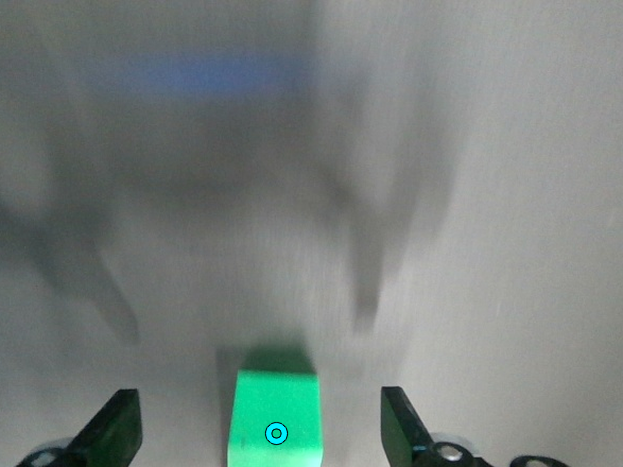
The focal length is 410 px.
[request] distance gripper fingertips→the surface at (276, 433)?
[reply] Roughly 1.1 cm
